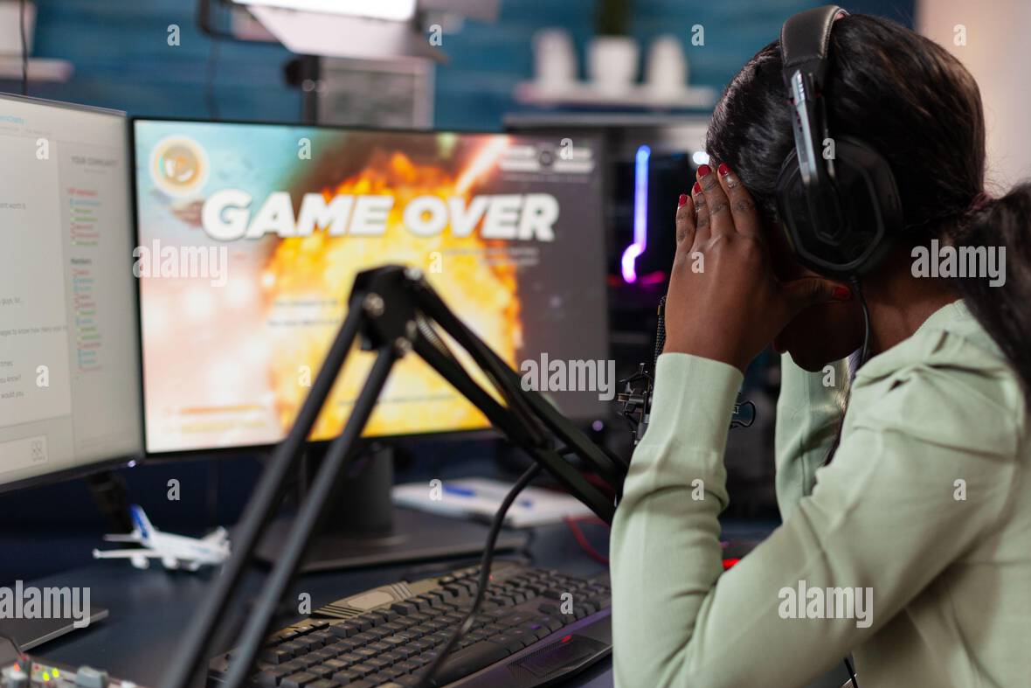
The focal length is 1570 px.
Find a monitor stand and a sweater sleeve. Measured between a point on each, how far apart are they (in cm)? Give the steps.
Monitor stand: at (379, 524), depth ≈ 192.5 cm
Sweater sleeve: at (819, 545), depth ≈ 128.2 cm
Offset across the image ≈ 43.7 cm
Depth offset = 192.5 - 128.2 = 64.3 cm
Straight-line distance = sqrt(offset across the image^2 + depth offset^2) = sqrt(43.7^2 + 64.3^2) = 77.7 cm
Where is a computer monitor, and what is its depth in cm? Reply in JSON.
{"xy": [305, 260], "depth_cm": 181.0}
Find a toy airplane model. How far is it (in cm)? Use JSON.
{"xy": [166, 545], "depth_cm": 181.2}
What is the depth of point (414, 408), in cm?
190.3
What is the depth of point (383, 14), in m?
2.07
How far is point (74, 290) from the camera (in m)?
1.62
